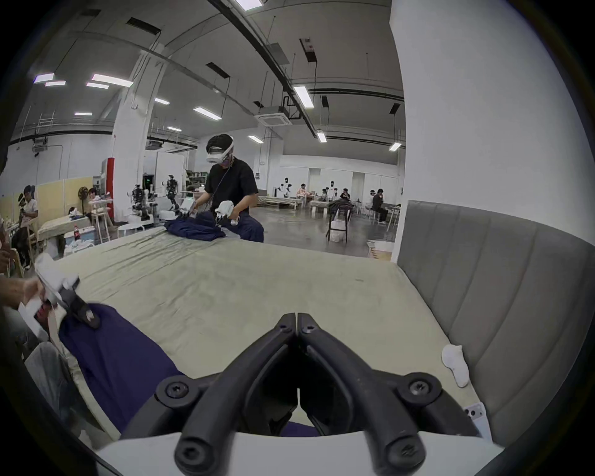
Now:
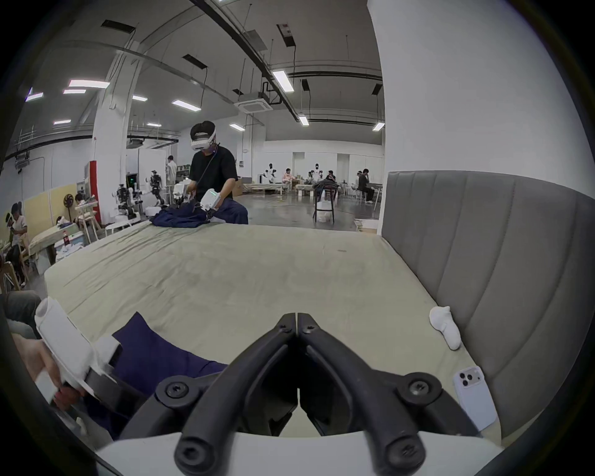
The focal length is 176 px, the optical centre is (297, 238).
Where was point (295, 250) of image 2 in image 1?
[312, 276]
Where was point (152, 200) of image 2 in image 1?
[167, 204]
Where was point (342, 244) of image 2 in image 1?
[359, 272]
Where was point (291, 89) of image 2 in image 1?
[311, 105]
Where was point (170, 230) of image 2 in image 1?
[184, 240]
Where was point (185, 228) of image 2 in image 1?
[199, 240]
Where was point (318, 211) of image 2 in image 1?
[332, 230]
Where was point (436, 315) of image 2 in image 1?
[448, 353]
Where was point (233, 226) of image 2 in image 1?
[249, 243]
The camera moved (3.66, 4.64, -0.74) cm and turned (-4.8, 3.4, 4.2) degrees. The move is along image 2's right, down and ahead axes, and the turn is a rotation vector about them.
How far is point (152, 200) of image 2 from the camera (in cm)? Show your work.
Match in image 1: (167, 204)
Lens distortion: too large to triangulate
Depth ≈ 331.4 cm
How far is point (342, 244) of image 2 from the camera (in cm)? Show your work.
Match in image 1: (359, 272)
Lens distortion: small
Without the rotation = (359, 272) rotated by (4.8, -3.4, -4.2) degrees = (349, 252)
Parallax in y = 252 − 244 = 8 px, too small to triangulate
Depth ≈ 84.2 cm
